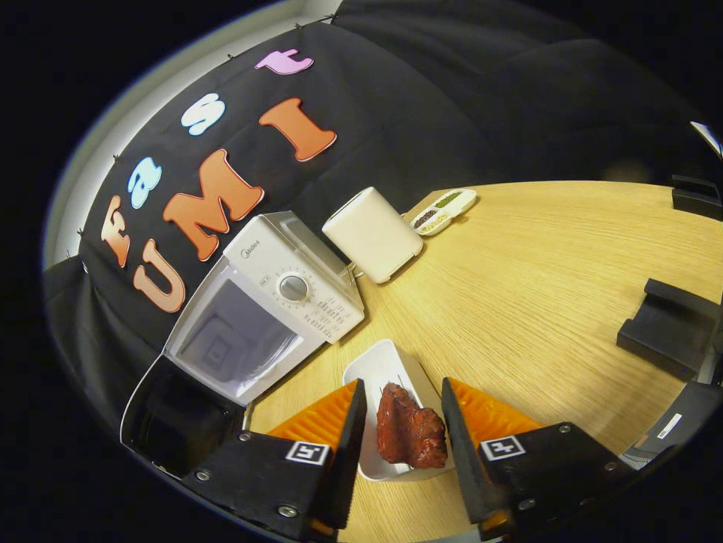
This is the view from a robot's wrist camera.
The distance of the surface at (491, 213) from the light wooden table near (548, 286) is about 9.2 in.
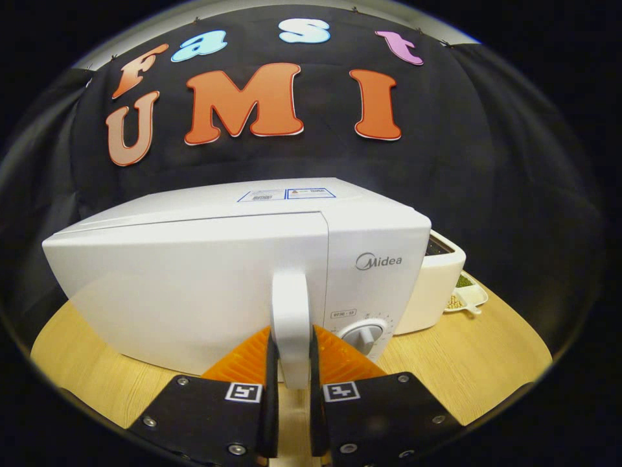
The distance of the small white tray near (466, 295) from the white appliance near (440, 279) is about 7.8 in.
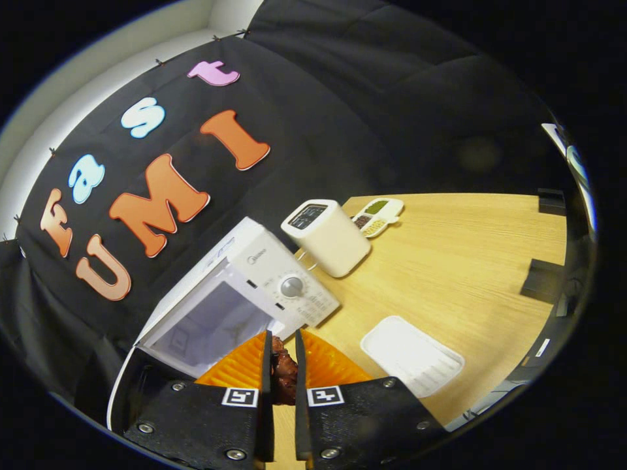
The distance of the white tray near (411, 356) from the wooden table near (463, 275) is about 6.8 in.
